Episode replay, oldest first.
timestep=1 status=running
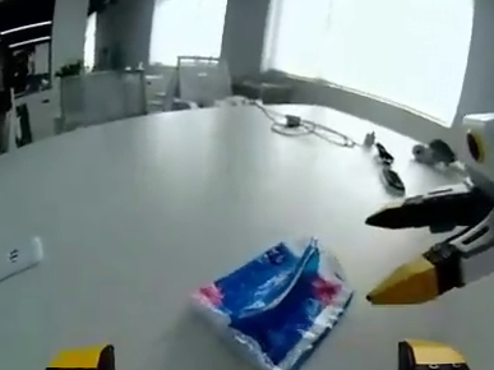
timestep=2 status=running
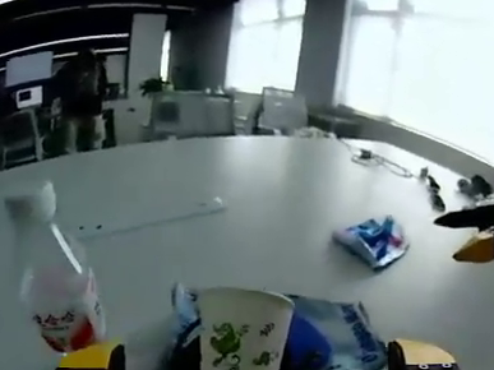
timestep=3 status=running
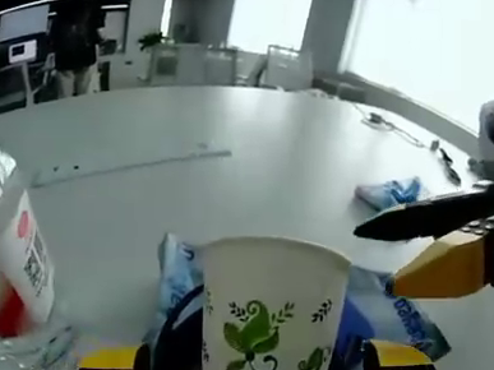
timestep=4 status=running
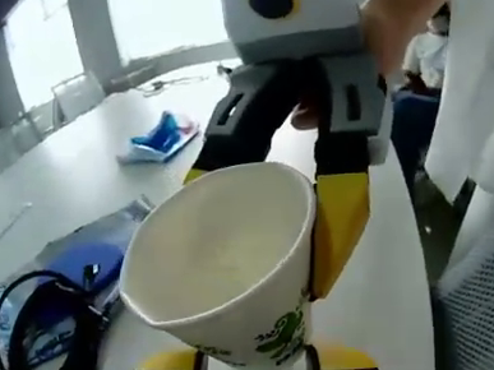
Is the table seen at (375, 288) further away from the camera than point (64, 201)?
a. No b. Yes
a. No
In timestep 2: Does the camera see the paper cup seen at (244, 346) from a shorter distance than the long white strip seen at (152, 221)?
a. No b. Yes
b. Yes
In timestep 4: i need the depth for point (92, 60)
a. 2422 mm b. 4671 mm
a. 2422 mm
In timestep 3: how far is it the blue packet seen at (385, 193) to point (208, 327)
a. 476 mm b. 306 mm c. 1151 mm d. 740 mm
b. 306 mm
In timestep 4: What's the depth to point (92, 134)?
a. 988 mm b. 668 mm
b. 668 mm
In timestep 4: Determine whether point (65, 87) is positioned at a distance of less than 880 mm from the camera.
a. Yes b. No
b. No
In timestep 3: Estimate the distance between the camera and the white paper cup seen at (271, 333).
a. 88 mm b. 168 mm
a. 88 mm
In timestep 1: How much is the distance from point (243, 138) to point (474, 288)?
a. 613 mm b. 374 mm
a. 613 mm
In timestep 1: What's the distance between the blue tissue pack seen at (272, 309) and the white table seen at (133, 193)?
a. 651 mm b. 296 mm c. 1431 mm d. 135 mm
b. 296 mm
